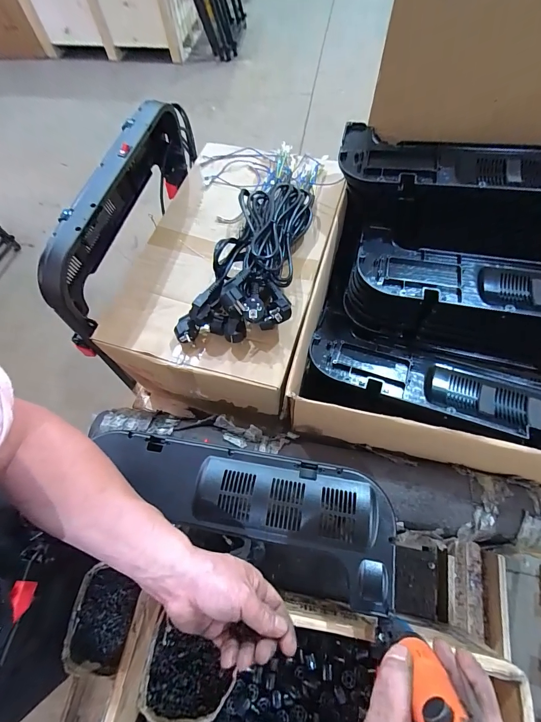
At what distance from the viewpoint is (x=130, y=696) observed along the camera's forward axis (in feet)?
1.551

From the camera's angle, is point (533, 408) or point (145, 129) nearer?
point (533, 408)

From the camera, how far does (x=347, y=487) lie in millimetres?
473

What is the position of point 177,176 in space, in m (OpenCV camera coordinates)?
(-0.229, -0.453, 0.831)

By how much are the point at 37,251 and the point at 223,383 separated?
6.860ft

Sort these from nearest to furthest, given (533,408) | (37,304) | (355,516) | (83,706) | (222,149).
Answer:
(355,516) → (533,408) → (83,706) → (222,149) → (37,304)

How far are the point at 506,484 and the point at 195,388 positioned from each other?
53.0 cm

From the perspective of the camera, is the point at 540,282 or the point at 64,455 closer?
the point at 64,455

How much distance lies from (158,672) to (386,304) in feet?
2.269

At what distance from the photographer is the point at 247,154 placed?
0.775 meters

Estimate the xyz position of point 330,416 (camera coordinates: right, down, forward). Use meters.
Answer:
(0.090, 0.084, 0.510)

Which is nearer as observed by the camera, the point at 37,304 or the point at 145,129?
the point at 145,129

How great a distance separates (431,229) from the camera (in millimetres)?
623

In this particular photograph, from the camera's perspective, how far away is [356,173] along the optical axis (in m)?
0.620

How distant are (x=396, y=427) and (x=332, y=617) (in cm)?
27.7

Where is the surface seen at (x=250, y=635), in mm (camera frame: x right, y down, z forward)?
(-22, 313, 387)

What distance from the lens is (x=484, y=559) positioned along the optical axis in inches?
26.20

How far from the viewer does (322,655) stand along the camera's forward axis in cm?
53.8

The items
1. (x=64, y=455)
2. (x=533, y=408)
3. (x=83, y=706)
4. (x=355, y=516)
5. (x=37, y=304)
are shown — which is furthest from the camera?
(x=37, y=304)

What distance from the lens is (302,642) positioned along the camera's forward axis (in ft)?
1.808

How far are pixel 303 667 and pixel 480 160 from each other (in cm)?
89.5

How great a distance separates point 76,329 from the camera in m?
0.584

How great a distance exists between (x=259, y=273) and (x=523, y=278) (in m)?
0.448
